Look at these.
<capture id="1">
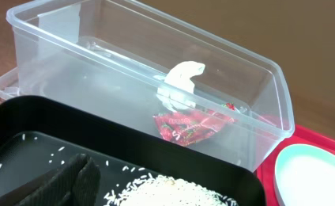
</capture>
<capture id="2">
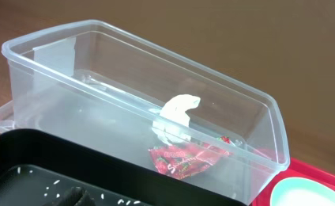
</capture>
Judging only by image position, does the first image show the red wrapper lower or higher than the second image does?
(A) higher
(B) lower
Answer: (A)
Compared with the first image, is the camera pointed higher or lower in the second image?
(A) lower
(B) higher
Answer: (B)
